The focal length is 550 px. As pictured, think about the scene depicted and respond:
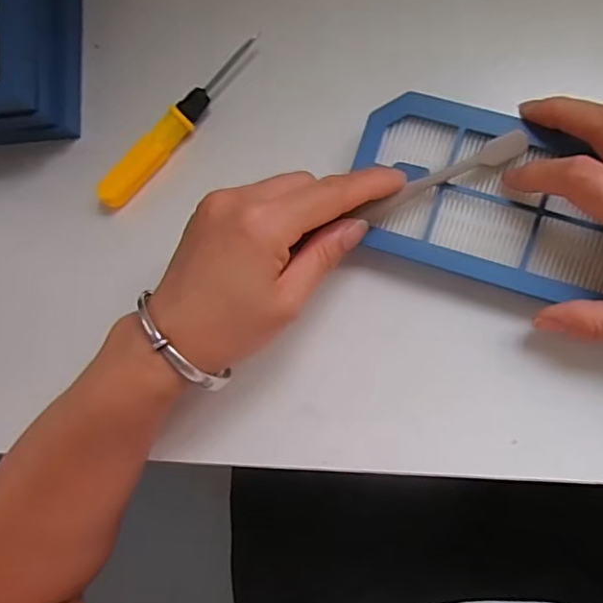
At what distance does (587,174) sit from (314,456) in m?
0.202

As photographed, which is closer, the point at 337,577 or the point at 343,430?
the point at 343,430

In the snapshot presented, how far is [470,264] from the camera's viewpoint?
0.295 meters

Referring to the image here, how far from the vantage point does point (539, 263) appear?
28.3 cm

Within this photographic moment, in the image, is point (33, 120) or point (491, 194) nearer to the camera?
point (491, 194)

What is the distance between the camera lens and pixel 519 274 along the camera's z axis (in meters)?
0.284

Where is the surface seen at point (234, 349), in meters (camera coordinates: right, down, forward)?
(-0.032, 0.024, 0.271)

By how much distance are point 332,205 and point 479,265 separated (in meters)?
0.089

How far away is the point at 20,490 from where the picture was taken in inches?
11.44

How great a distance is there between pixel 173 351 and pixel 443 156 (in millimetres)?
176

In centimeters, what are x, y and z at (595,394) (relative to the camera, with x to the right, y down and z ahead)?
(16.0, 5.0, 28.1)

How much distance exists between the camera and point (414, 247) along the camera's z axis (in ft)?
0.983

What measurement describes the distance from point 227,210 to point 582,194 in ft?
0.532

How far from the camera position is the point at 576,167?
0.246 metres

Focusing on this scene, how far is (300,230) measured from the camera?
0.264 metres

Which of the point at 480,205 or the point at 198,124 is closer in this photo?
the point at 480,205

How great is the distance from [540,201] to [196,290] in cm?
18.2

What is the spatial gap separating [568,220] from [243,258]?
17.0 cm

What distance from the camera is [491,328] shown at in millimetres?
296

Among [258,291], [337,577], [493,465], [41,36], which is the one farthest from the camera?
[337,577]

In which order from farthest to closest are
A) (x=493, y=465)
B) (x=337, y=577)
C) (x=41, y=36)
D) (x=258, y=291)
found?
(x=337, y=577) > (x=41, y=36) > (x=493, y=465) > (x=258, y=291)

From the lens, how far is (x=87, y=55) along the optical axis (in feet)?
1.250

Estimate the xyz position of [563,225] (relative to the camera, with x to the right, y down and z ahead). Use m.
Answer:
(0.139, -0.040, 0.283)
